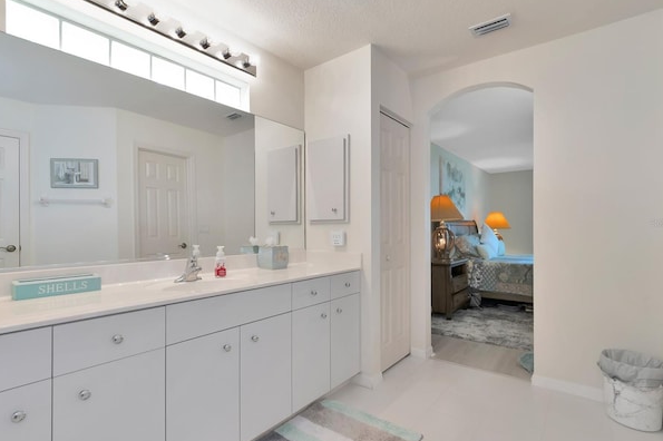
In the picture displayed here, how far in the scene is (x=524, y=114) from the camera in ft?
13.0

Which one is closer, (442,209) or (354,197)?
(354,197)

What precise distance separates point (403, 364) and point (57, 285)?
240 cm

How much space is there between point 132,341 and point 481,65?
2.94 meters

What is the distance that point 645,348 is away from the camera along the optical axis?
79.5 inches

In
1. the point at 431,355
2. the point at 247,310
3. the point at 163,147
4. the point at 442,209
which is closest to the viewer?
the point at 247,310

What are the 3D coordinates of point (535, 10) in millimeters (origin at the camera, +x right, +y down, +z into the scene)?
(1231, -1265, 1982)

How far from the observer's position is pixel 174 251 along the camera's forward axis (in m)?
1.94

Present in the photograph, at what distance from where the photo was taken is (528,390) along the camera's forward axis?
2.28 metres

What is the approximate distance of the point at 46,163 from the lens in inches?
58.7

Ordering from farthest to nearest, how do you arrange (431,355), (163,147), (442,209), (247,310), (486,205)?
(486,205), (442,209), (431,355), (163,147), (247,310)

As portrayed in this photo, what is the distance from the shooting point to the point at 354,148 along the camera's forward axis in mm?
2419

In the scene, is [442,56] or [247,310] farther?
[442,56]

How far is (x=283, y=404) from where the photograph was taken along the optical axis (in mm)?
1763

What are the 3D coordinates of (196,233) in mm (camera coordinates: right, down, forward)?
(-846, 82, 2063)

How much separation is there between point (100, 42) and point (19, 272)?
1.21 metres

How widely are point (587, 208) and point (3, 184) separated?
3214mm

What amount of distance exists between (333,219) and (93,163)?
1.51m

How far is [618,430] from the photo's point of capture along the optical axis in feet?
6.01

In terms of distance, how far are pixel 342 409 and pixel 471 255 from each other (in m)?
3.61

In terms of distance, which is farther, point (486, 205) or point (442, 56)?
point (486, 205)

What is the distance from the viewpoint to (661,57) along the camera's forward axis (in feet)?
6.56

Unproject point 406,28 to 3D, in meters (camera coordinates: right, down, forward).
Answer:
(0.49, -1.26, 2.17)
